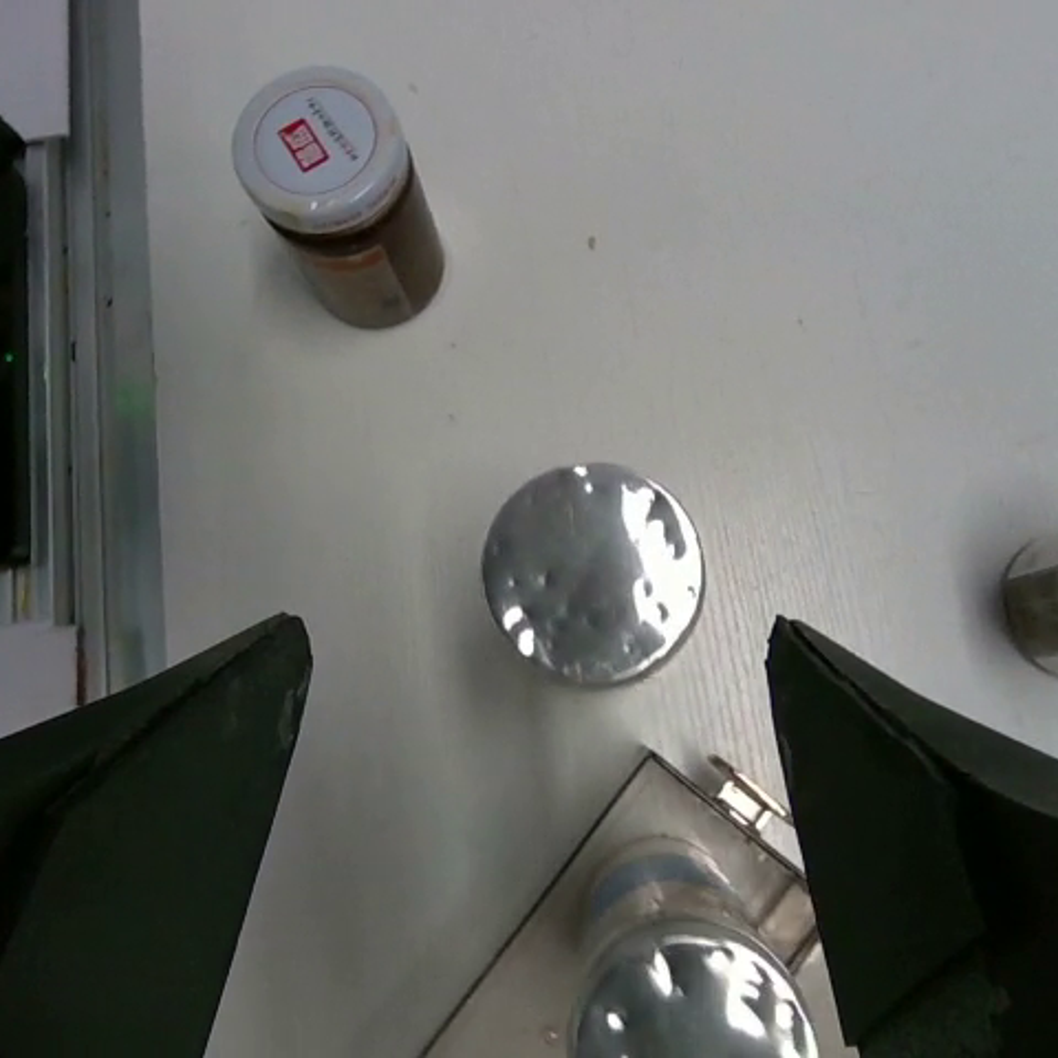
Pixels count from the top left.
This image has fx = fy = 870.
<question>gripper aperture needed for the brown-filled jar @ 320,153 in cm? A rough figure will do.</question>
<answer>6 cm</answer>
<question>Need to know how long the brown-filled jar @ 320,153 is before moving on. Measure in cm. A rough figure will do.</question>
<answer>10 cm</answer>
<question>How far away does the brown-filled jar @ 320,153 sit from the point where this was shot in cm? A rough figure will do.</question>
<answer>30 cm</answer>
